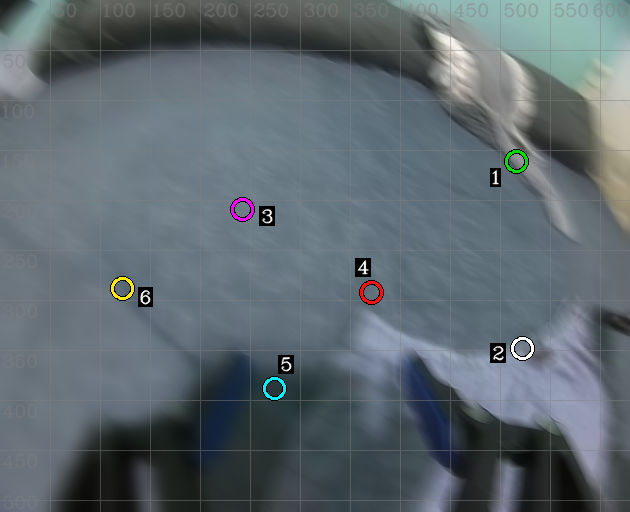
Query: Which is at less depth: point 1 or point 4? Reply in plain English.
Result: Point 4, it seems.
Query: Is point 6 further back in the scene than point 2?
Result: No.
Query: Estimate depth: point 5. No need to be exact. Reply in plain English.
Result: Close to 128 mm.
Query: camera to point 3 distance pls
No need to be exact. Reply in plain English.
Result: It's about 192 mm away.
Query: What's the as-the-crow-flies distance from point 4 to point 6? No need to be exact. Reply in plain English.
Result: About 159 mm.
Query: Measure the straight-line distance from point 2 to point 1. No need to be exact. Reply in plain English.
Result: 436 mm
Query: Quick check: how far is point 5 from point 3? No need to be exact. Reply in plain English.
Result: It comes to 124 mm.
